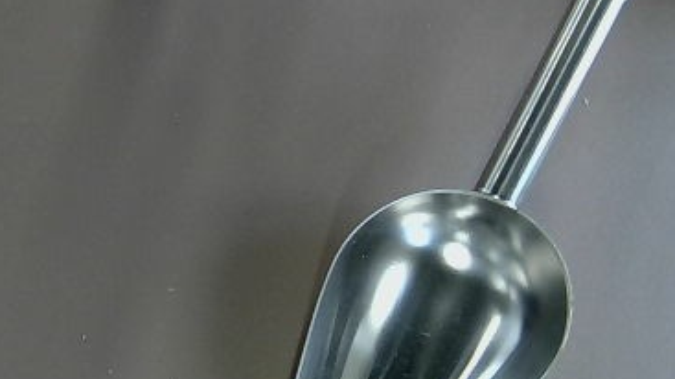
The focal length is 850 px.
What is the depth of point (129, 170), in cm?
37.6
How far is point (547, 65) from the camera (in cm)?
33.2
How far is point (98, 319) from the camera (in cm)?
37.4
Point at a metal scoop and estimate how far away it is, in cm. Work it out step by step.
Position in the image: (438, 324)
Edge pixels: (405, 199), (569, 311)
Size in pixels = √((569 − 405)² + (311 − 199)²) = 199 px
Real size ≈ 7.8 cm
Depth = focal length × real size ÷ size in pixels = 850 × 7.8 ÷ 199 = 33.3 cm
